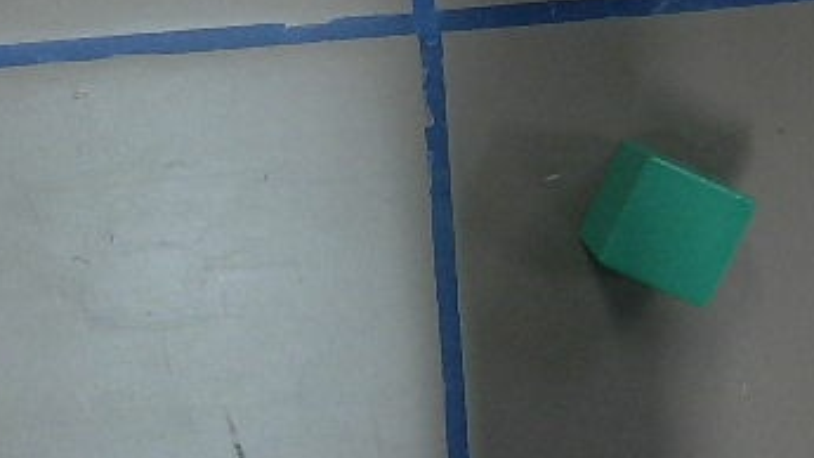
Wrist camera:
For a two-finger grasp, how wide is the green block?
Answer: Approximately 2.4 in.
